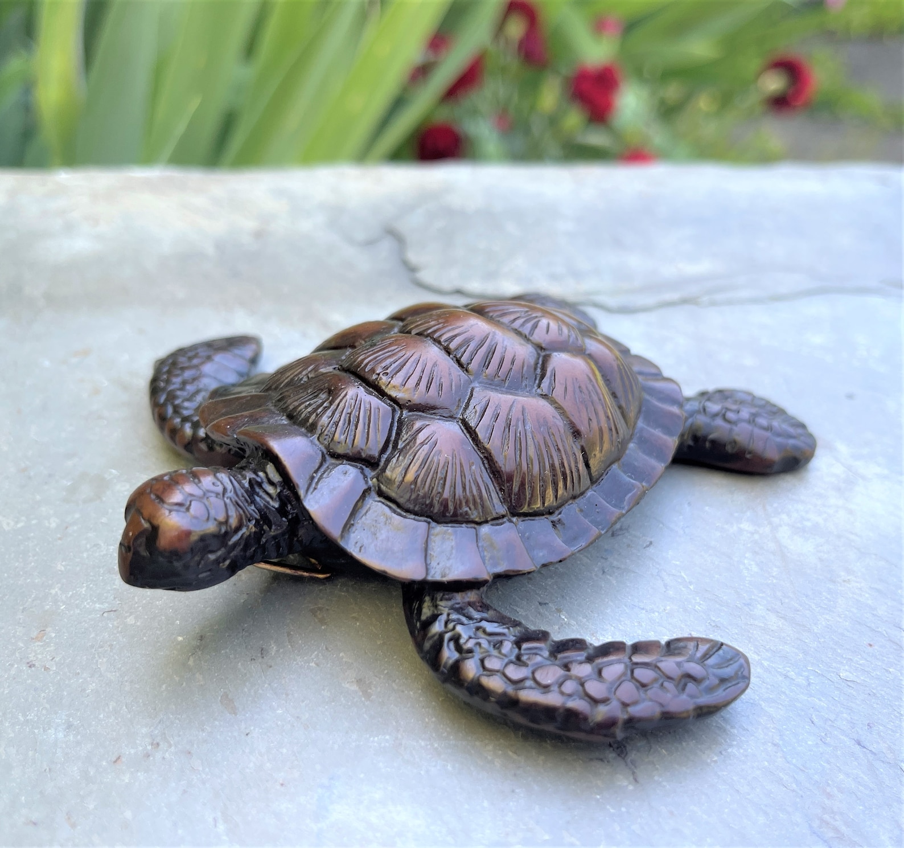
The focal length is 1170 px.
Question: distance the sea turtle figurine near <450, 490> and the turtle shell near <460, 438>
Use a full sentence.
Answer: The distance separating the sea turtle figurine near <450, 490> and the turtle shell near <460, 438> is roughly 1.1 centimeters.

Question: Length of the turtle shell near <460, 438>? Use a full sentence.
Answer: The real-world length of the turtle shell near <460, 438> comes to approximately 9.4 centimeters.

